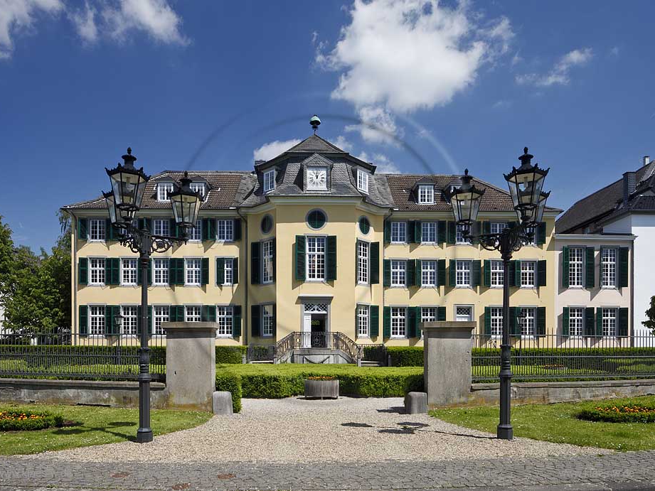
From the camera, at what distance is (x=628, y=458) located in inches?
362

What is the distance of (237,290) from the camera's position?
33.3m

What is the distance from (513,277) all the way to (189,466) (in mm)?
29130

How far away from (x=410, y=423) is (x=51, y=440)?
7114mm

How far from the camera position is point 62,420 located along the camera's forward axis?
39.0ft

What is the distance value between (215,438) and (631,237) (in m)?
32.7

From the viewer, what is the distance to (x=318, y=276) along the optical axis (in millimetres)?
31200

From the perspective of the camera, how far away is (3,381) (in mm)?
15345

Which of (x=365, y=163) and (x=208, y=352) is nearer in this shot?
(x=208, y=352)

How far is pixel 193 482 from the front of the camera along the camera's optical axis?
7.83 metres

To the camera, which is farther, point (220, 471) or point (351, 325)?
point (351, 325)

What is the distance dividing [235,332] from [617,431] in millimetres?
24392

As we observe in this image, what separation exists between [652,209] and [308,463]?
3554 centimetres

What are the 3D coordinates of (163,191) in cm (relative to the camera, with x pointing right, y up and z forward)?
(-965, 317, 3416)

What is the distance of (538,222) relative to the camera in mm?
11554

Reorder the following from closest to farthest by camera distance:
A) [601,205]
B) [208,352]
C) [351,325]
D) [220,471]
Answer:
[220,471] → [208,352] → [351,325] → [601,205]

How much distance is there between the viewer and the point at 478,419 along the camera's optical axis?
12.7 meters

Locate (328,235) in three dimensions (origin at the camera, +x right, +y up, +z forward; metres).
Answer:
(0.04, 0.53, 31.10)

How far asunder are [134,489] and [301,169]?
1014 inches

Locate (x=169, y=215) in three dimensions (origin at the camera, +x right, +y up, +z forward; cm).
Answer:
(-911, 172, 3357)

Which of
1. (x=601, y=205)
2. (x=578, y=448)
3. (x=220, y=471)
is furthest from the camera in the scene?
(x=601, y=205)

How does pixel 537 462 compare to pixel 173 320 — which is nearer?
pixel 537 462

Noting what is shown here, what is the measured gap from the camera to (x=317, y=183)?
31.5 meters
